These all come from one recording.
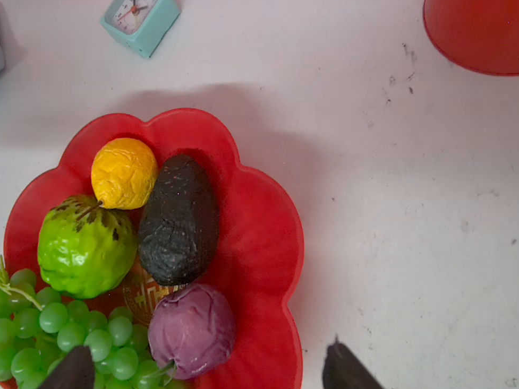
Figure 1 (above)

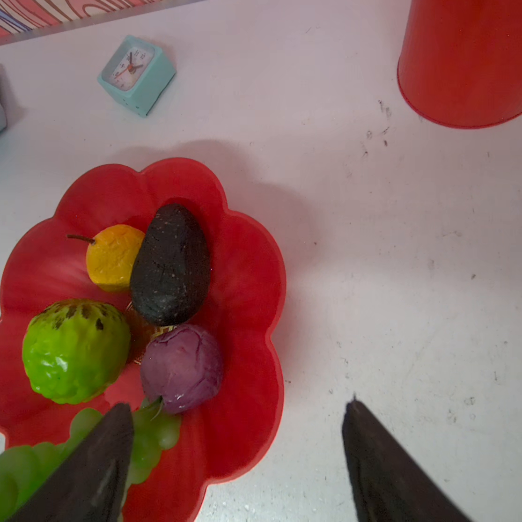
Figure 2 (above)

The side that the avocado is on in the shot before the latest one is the left.
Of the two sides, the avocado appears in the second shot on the left.
